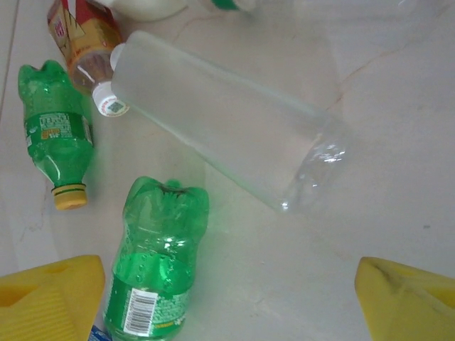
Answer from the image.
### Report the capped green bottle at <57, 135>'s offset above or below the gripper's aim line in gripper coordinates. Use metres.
Go 0.020 m down.

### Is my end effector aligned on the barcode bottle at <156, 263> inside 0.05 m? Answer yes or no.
no

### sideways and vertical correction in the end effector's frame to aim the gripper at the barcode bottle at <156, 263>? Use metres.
Go 0.048 m left and 0.067 m down.

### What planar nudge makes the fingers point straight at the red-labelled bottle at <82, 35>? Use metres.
Adjust 0.134 m left and 0.069 m up.

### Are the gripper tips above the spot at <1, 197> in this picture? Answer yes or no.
No.

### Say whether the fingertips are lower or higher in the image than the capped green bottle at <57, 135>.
In the image, the fingertips appear lower than the capped green bottle at <57, 135>.

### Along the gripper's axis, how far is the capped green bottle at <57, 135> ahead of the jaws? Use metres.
About 0.191 m.

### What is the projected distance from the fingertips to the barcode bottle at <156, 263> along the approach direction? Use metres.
That'd be 0.069 m.

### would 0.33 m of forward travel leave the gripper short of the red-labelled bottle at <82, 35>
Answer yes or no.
no

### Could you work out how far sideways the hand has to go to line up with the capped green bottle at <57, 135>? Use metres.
Roughly 0.171 m left.

